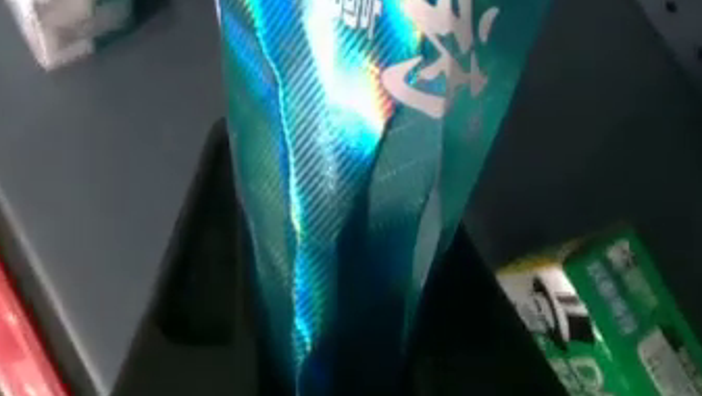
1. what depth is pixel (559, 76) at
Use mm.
309 mm
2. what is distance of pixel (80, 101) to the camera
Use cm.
23.9 cm
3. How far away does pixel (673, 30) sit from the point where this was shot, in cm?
32.2 cm
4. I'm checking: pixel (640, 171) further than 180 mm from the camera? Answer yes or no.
yes
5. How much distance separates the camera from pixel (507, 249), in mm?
286 mm
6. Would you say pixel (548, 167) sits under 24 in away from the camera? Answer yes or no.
yes
